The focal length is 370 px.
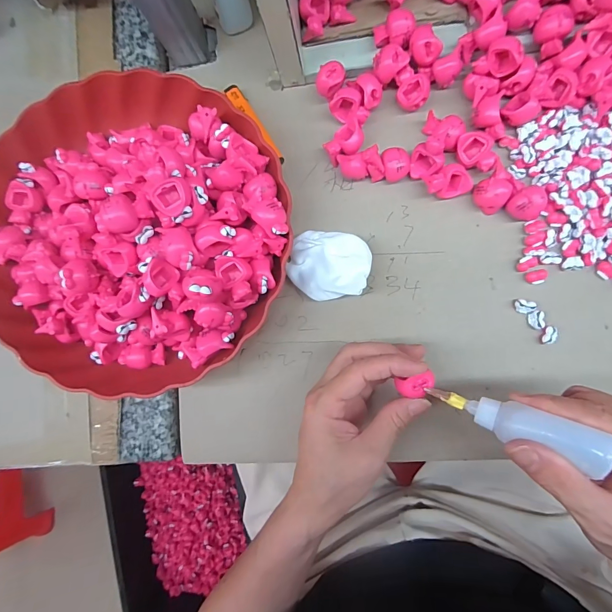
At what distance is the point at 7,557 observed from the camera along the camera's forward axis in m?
1.145

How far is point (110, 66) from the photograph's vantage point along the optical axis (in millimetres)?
338

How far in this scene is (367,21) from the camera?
11.84 inches

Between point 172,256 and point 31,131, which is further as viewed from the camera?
point 31,131

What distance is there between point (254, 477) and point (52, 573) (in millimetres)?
1333

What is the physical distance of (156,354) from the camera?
0.981ft

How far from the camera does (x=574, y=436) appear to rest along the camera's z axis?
0.186 m

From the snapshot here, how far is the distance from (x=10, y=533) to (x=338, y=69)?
1.326 metres

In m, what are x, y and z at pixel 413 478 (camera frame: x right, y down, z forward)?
(0.143, 0.229, 0.488)

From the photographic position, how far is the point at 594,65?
0.273 metres

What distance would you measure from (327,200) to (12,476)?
3.760 feet

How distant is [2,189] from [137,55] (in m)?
0.170

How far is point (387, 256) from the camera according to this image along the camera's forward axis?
1.003 feet

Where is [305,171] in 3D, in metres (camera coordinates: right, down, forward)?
(-0.001, -0.116, 0.317)

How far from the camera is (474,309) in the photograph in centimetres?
29.3

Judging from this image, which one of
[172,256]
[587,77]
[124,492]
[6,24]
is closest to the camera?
[172,256]

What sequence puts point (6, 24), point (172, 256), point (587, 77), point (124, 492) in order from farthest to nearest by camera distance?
point (124, 492), point (6, 24), point (587, 77), point (172, 256)

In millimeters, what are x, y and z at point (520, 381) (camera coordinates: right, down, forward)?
(165, 58, 283)

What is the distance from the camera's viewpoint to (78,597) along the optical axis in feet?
4.074

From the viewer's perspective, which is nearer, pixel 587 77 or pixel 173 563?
pixel 587 77

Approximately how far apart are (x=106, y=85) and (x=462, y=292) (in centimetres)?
32.8

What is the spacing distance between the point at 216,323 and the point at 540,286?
24.7 cm

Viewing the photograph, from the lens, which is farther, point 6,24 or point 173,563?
point 173,563
